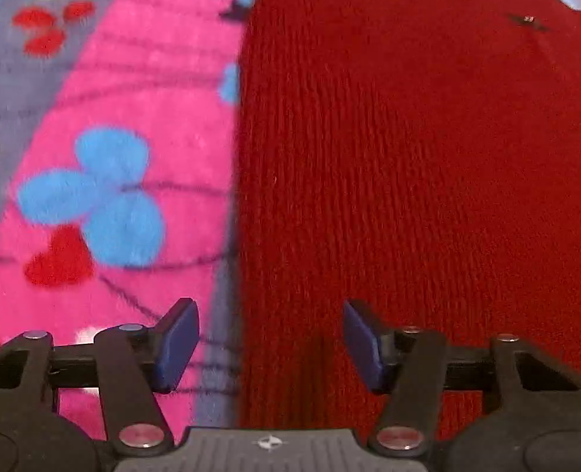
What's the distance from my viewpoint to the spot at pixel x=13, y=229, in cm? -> 17.8 cm
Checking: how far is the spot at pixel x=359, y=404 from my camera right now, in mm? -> 178 mm
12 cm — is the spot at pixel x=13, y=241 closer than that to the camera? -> no
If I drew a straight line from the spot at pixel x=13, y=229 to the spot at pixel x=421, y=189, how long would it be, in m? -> 0.215 m
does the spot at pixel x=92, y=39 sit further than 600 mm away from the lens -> no
